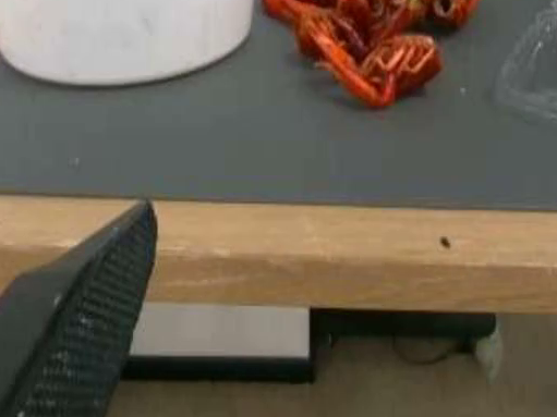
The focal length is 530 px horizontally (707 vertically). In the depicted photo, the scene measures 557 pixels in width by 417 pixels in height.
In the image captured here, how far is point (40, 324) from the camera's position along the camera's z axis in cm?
8.1

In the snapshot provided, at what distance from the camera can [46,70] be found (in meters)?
0.351

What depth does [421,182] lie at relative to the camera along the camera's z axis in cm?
26.5

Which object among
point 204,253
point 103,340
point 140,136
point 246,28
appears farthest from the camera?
point 246,28

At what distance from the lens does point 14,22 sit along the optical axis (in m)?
0.342

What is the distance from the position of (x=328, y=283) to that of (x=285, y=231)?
0.027 m

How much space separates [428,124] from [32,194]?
0.709 feet

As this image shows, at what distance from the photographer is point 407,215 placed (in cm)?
24.8

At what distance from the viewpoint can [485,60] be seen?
384 mm

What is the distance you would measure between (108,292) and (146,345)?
1.159 meters

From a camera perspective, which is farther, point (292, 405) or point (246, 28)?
point (292, 405)

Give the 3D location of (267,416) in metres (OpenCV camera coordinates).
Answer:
(-0.018, 0.330, 1.155)

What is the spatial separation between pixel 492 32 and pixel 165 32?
0.271 m

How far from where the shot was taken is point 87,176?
277 mm

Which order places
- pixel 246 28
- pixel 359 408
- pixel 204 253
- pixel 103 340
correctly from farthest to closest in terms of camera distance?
pixel 359 408 > pixel 246 28 > pixel 204 253 > pixel 103 340

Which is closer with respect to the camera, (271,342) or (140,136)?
(140,136)

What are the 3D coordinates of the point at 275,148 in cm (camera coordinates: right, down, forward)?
(-0.1, -2.5, 29.3)

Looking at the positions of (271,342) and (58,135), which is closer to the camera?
(58,135)

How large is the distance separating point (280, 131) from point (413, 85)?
0.308 ft

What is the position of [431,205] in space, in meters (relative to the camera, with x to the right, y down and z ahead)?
(0.075, -0.001, 0.251)

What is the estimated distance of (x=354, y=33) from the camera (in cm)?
36.4

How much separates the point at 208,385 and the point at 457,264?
1.056m

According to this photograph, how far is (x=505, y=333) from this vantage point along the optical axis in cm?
127.7
